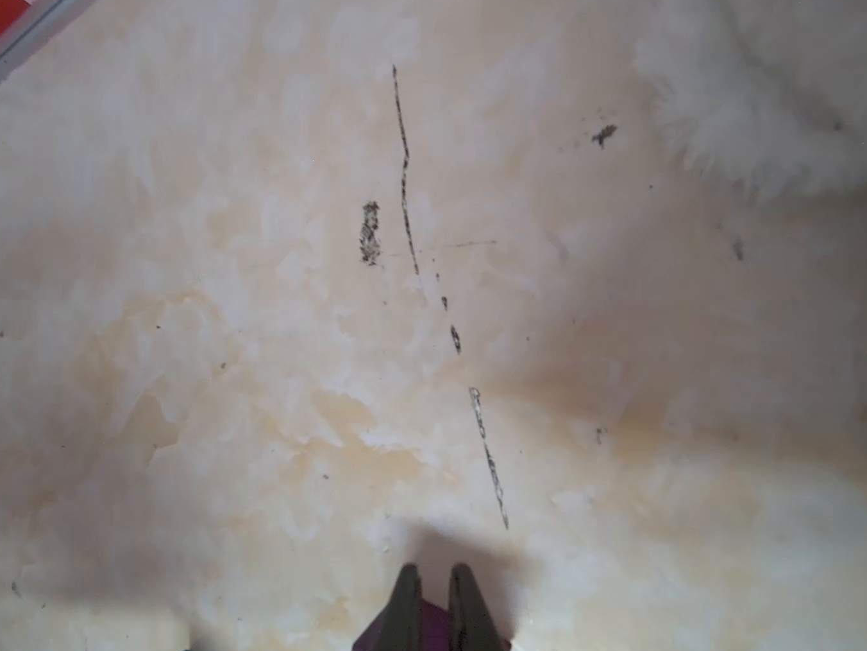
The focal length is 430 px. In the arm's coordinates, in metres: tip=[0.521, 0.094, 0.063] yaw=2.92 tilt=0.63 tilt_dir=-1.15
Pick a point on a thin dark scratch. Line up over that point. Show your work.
Thin dark scratch: pixel (476, 397)
Spot straight below the gripper: (487, 524)
Error right in the picture ≈ -0.003 m
Error up in the picture ≈ 0.038 m
Picture right, in the arm's axes = (cos(yaw), sin(yaw)) = (cos(2.92), sin(2.92)) = (-0.976, 0.220)
Picture up, in the arm's axes = (-sin(yaw), cos(yaw)) = (-0.220, -0.976)
Move = error right × picture right + error up × picture up = -0.003 × (-0.976, 0.220) + 0.038 × (-0.220, -0.976) = (-0.005, -0.038) m
Target = tip + move = (0.521, 0.094) + (-0.005, -0.038) = (0.516, 0.056) m
Distance to move = √((-0.005)² + (-0.038)²) = 0.038 m
Already lined up (within 0.02 m)? 0.038 ≥ 0.02, so no
